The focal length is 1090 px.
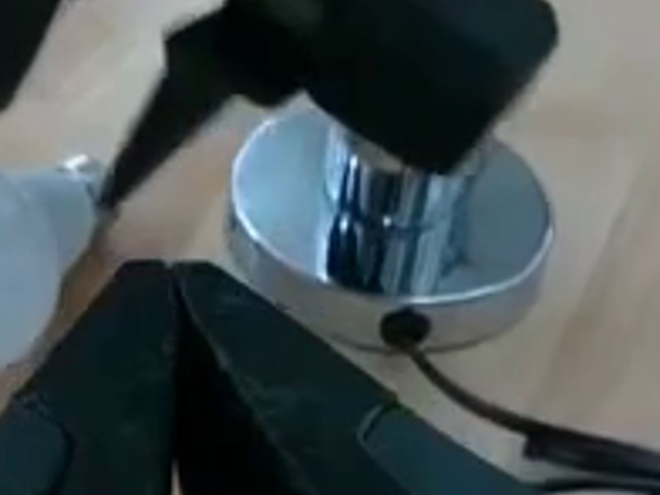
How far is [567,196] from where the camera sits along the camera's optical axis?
0.387 meters

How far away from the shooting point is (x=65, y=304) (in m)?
0.321

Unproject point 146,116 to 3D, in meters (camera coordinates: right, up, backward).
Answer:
(-0.045, 0.032, -0.265)

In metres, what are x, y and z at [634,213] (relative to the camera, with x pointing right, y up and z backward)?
(0.095, 0.012, -0.385)

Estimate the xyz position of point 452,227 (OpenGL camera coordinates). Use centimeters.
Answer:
(3.4, 0.7, -33.7)

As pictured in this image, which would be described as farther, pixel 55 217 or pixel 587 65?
pixel 587 65

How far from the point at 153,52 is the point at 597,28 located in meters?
0.180

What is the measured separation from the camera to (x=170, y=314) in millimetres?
90

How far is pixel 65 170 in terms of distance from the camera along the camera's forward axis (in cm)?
32.7

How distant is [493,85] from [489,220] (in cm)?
10.0

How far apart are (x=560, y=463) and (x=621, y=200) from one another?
0.117 meters

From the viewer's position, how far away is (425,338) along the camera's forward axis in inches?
12.74

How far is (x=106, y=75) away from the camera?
1.337 ft

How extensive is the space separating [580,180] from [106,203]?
17.4 centimetres

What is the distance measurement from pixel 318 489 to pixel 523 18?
209 mm

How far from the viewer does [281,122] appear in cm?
36.6

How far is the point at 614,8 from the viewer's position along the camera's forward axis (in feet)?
1.586

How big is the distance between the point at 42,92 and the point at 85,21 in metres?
0.052

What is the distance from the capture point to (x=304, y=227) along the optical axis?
0.331 meters
